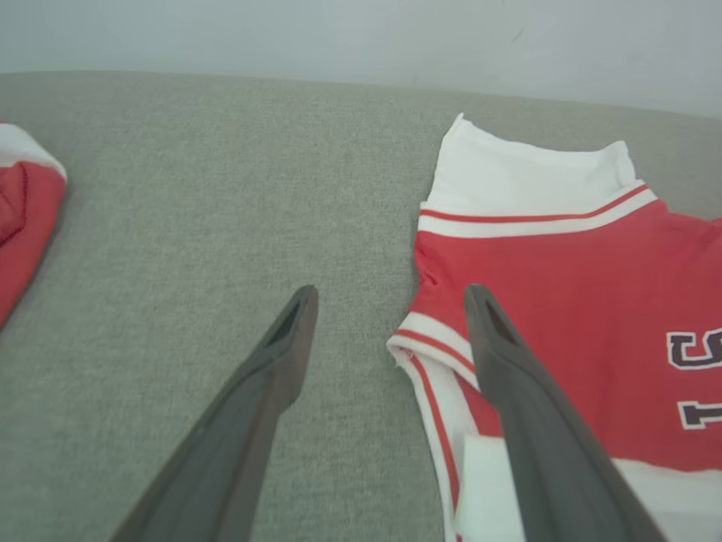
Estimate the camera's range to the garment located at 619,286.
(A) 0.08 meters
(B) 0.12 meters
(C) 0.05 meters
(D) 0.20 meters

D

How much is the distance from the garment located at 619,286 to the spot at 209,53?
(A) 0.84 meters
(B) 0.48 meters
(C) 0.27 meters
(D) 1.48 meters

B

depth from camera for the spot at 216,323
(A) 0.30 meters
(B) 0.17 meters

B

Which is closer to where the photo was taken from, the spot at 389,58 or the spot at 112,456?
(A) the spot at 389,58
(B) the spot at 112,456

B

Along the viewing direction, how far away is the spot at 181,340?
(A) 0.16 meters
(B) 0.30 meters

A

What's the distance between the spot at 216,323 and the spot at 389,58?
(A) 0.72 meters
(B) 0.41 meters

B

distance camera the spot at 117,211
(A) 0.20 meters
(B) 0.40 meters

A

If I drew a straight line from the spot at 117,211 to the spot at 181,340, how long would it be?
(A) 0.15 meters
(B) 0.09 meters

B

